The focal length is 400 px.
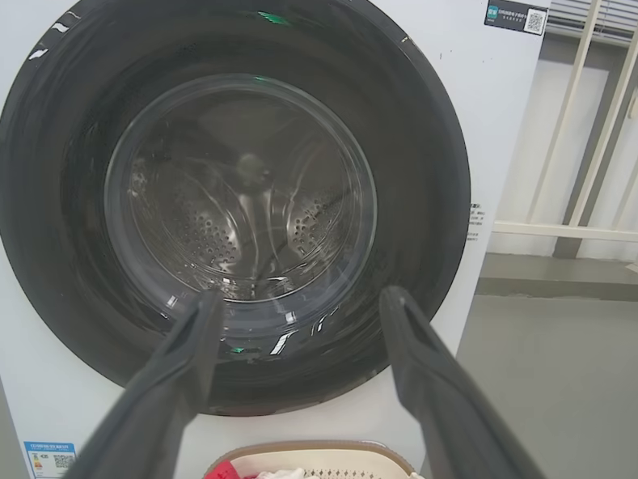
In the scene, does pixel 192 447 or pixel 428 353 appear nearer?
pixel 428 353

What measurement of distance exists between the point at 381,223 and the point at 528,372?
85.6 cm

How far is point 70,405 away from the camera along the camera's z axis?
0.497m

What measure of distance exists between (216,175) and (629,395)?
1.168 m

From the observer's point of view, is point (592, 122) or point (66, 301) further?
point (592, 122)

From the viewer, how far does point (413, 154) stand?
420 mm

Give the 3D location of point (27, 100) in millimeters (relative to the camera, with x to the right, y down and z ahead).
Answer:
(-269, -129, 353)

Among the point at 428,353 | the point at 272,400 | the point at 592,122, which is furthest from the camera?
the point at 592,122

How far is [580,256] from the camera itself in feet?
6.039

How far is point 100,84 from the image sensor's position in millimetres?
366

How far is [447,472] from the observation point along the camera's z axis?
0.062 meters

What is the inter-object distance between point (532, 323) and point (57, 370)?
4.469 feet

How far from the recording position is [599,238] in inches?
66.87

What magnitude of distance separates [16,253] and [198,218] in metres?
0.197

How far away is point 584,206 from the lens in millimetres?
1670

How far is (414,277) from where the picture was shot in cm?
46.4

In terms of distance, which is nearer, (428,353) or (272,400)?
(428,353)

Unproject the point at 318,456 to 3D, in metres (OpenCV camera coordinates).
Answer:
(0.000, 0.327, 0.566)

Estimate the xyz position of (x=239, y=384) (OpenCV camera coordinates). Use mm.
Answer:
(-99, 185, 481)

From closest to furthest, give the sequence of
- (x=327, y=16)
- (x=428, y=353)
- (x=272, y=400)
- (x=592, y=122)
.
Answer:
(x=428, y=353), (x=327, y=16), (x=272, y=400), (x=592, y=122)

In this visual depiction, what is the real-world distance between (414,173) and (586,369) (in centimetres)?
102.0

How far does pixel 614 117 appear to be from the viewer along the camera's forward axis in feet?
5.043

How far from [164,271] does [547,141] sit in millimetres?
1604
